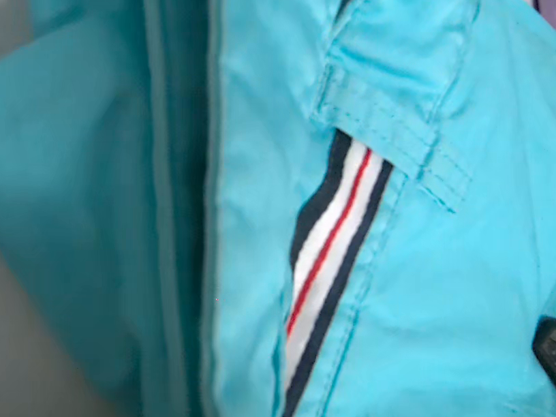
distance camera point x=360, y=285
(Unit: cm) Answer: 11.6 centimeters
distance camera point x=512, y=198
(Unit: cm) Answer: 16.0 centimeters
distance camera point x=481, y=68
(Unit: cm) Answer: 14.4 centimeters
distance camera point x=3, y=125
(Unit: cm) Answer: 6.7 centimeters
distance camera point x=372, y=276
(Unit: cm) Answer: 11.8 centimeters
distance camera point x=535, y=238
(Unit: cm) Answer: 18.7 centimeters
